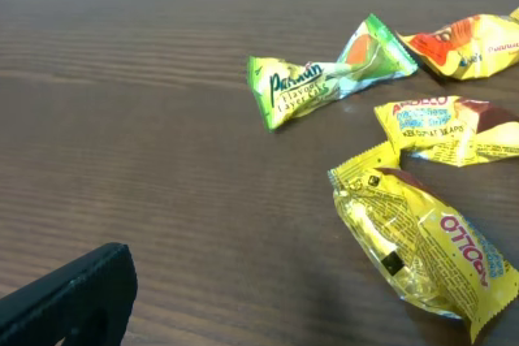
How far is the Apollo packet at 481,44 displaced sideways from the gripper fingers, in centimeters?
11.7 cm right

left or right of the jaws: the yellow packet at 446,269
Right

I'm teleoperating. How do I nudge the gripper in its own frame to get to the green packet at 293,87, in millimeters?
21 mm left, 37 mm down, 202 mm forward

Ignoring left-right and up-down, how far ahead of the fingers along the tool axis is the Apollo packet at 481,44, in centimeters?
23.3 cm

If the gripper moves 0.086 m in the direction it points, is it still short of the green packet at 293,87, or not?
Yes

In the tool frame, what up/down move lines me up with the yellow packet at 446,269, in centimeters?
8.0 cm down

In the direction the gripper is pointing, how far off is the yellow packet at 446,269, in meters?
0.077 m

